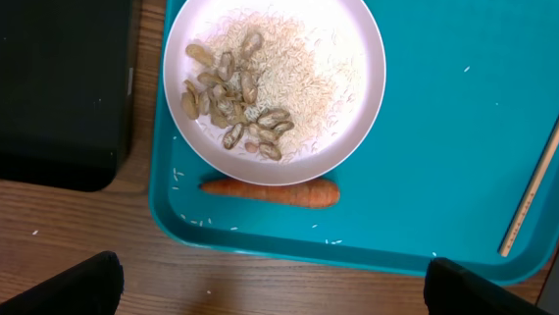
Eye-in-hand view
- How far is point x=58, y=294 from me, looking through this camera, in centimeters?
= 6.8
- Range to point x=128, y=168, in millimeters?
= 297
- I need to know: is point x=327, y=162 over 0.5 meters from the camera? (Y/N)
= N
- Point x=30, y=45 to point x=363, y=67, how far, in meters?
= 0.285
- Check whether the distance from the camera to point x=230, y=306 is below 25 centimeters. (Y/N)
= N
